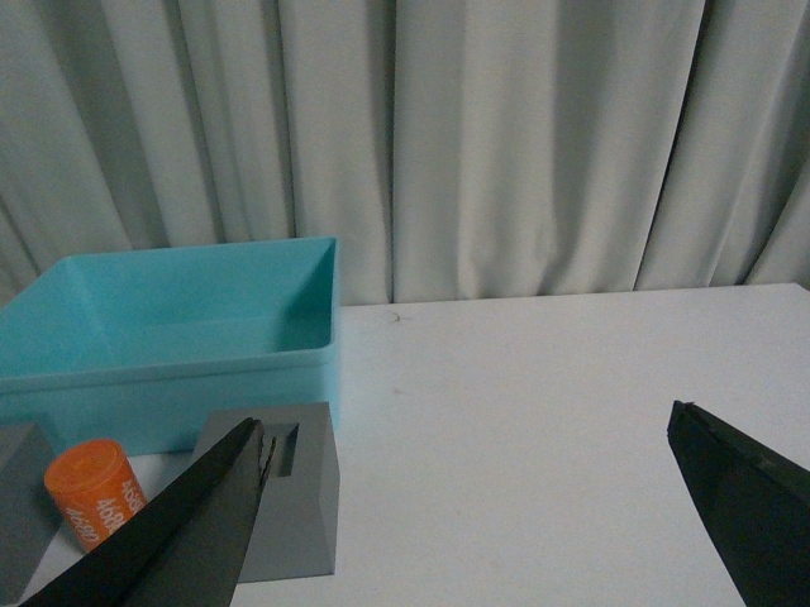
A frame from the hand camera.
Teleop question: on the wrist feed, do I drive up or down to aim at the orange cylinder?
Answer:
down
I want to know how far the orange cylinder is from the camera. Give it in meters. Number only.
Answer:
0.324
gripper to the orange cylinder: go left or go right?
Answer:
left
